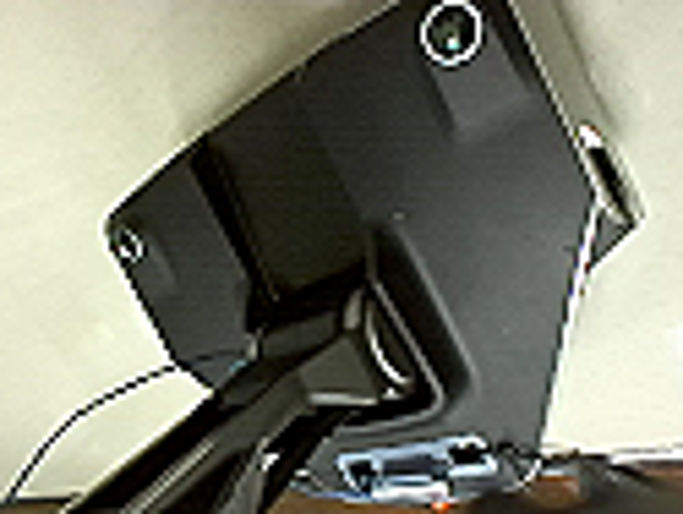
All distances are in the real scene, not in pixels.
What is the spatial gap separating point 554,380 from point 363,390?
20.1 cm

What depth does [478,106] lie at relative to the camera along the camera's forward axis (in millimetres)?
458

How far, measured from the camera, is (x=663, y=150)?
0.654 metres

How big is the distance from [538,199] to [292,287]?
1.116ft

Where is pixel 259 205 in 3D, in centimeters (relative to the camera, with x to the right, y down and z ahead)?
(-11.0, -7.0, 66.6)

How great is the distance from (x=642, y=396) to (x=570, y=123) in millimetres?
590

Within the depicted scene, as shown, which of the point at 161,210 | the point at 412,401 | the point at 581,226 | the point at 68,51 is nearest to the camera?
the point at 581,226

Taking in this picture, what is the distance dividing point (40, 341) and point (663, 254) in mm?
1631

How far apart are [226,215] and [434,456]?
408 mm

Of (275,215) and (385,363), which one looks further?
(275,215)

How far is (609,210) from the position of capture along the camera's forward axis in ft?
1.457

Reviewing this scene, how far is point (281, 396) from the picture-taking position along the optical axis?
453 millimetres

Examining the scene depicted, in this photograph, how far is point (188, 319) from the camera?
752 mm

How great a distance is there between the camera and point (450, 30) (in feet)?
1.438

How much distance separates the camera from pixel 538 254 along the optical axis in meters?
0.476

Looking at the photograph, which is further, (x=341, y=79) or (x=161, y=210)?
(x=161, y=210)

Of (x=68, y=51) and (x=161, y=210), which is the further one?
(x=68, y=51)

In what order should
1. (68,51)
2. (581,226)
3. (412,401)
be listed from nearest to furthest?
(581,226) → (412,401) → (68,51)

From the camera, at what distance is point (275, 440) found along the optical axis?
0.454m

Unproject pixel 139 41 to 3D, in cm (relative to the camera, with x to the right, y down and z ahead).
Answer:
(-37.5, -40.2, 92.6)

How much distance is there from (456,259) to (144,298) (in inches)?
19.96

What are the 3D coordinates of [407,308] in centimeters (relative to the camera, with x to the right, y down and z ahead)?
(7.4, 5.9, 55.5)

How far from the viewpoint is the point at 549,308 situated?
48.7cm
